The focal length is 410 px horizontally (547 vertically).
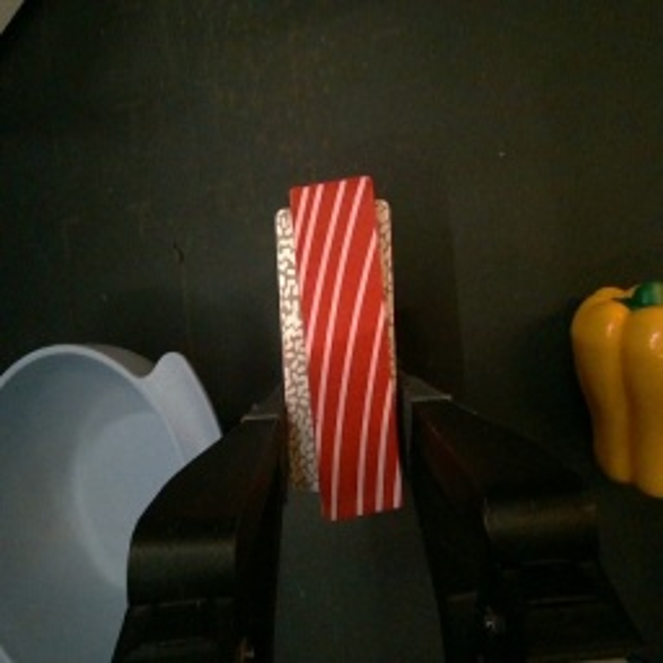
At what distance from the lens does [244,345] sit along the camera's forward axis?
0.206 meters

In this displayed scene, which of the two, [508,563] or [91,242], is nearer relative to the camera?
[508,563]

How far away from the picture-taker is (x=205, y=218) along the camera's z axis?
208 mm

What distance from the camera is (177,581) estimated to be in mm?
69

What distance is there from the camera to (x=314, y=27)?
0.197 metres

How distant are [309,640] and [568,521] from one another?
0.171 meters

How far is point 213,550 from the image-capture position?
7.0 cm

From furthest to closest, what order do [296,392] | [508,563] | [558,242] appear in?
[558,242], [296,392], [508,563]

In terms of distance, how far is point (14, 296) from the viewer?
0.756 feet

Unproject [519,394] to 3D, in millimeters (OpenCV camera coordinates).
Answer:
(85, 21, 184)

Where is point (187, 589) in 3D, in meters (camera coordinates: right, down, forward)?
(-0.025, 0.033, 0.069)

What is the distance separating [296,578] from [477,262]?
147mm

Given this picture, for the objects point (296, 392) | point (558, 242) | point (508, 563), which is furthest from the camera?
point (558, 242)

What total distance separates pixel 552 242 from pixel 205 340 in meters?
0.170

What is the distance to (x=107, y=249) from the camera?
0.717ft

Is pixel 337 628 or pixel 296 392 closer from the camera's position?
pixel 296 392

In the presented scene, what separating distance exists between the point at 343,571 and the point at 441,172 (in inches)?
6.03

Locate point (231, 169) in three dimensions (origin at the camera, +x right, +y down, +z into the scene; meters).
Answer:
(-0.051, -0.063, 0.206)

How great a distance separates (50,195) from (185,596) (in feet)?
0.734

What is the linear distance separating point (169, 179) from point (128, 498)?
0.409 ft

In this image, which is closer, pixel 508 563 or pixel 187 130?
pixel 508 563

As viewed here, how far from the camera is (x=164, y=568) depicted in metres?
0.069

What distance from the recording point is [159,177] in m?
0.212
